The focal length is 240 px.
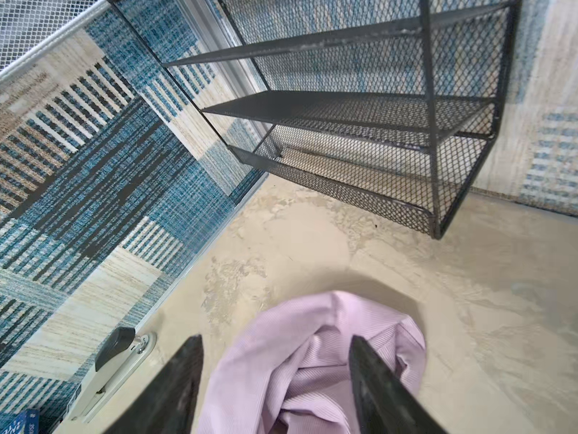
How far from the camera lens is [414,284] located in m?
0.29

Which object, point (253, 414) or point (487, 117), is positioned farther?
point (487, 117)

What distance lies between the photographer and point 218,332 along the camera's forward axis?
36.0 cm

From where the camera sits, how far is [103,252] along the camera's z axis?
1.399 feet

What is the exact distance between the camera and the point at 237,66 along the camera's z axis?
0.43 m

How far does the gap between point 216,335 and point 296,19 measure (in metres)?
0.42

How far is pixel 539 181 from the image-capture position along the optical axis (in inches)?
10.72

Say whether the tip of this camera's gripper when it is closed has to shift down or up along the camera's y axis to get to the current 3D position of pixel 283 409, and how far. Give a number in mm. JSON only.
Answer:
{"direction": "down", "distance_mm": 112}

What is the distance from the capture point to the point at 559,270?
242 millimetres

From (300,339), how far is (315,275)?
0.11m

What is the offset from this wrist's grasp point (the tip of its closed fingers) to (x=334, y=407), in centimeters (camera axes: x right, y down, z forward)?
(4.2, 9.3, 10.5)

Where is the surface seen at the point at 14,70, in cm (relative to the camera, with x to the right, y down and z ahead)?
(-32.9, -16.4, 27.1)

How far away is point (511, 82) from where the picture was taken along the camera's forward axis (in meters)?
0.23

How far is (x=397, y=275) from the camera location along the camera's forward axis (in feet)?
0.99

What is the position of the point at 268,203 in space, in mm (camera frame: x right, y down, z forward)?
(-42, -25, 473)

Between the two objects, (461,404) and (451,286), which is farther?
(451,286)

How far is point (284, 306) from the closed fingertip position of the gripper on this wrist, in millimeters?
190

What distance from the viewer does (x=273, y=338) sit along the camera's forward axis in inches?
9.73

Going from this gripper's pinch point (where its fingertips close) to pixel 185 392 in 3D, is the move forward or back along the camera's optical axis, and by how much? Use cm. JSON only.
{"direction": "back", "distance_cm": 1.8}

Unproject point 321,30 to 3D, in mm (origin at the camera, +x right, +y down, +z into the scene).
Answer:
(39, -215, 301)

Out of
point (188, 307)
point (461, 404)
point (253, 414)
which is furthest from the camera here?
point (188, 307)

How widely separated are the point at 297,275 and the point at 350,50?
0.925 ft

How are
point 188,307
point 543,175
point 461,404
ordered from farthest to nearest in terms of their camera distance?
point 188,307, point 543,175, point 461,404

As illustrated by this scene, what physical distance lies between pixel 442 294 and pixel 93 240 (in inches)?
20.71

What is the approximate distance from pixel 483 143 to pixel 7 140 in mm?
572

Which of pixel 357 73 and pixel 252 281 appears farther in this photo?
pixel 252 281

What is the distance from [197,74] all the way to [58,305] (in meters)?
0.46
